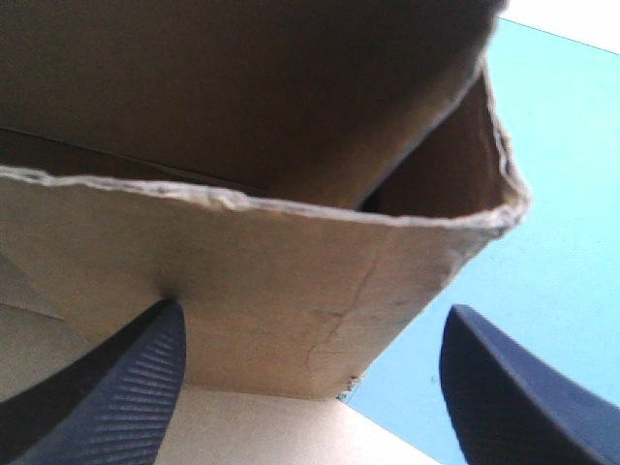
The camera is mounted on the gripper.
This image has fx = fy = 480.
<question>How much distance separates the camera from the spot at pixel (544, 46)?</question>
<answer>roughly 450 millimetres</answer>
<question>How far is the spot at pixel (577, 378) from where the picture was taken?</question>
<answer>roughly 256 millimetres</answer>
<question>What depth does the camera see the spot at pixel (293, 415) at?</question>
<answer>roughly 225 millimetres</answer>
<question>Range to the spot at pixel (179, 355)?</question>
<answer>roughly 117 millimetres</answer>
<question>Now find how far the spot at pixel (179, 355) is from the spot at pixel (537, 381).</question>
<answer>roughly 78 millimetres</answer>
